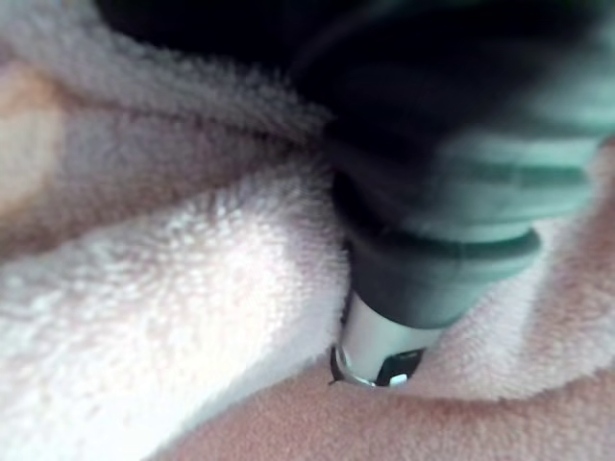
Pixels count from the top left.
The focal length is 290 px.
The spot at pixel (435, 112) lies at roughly 66 mm from the camera.
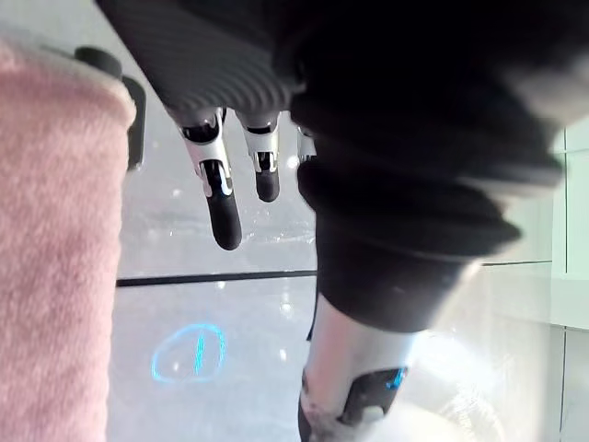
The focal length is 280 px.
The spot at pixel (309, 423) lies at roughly 86 mm from the camera.
